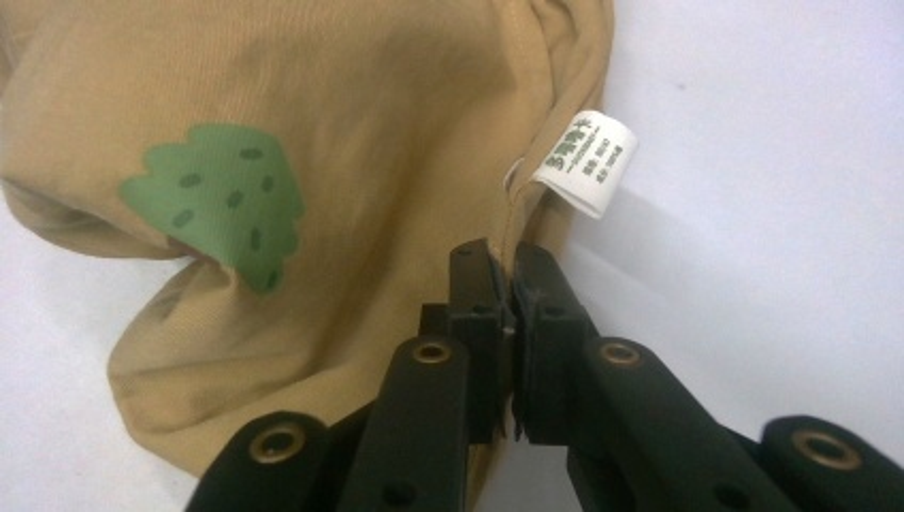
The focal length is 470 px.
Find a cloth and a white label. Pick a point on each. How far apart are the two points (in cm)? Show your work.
Cloth: at (280, 139), depth ≈ 8.1 cm
White label: at (583, 169), depth ≈ 8.9 cm
Difference across the image ≈ 5.5 cm
Depth difference = 8.9 - 8.1 = 0.8 cm
Total distance = sqrt(difference across the image^2 + depth difference^2) = sqrt(5.5^2 + 0.8^2) = 5.6 cm
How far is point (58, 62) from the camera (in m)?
0.06
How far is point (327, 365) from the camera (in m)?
0.10
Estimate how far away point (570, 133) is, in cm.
9.3
